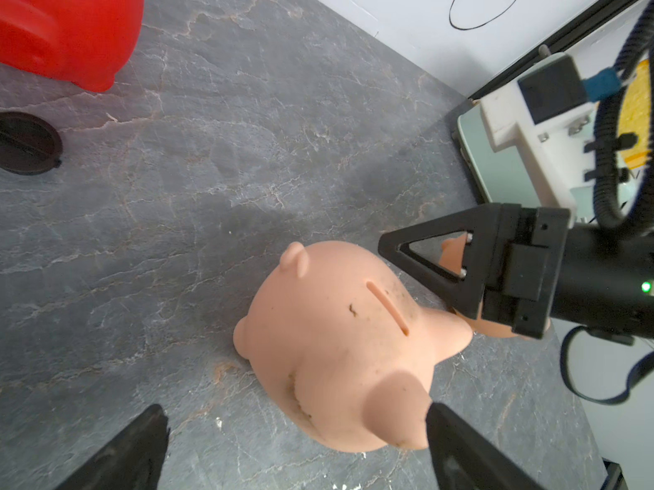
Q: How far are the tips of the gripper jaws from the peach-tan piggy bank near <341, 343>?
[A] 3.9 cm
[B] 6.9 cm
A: A
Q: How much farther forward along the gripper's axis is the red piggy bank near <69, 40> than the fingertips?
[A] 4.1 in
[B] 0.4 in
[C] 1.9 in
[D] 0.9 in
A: A
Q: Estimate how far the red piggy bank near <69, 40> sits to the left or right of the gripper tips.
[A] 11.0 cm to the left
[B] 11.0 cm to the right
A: A
